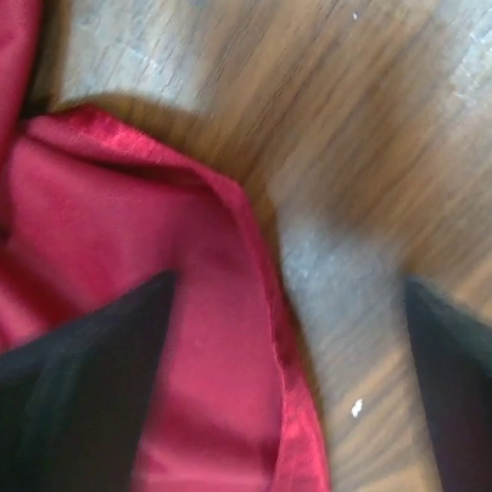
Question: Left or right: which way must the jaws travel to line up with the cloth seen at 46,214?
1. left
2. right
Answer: 1. left

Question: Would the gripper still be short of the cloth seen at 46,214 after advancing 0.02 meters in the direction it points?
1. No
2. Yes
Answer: 1. No

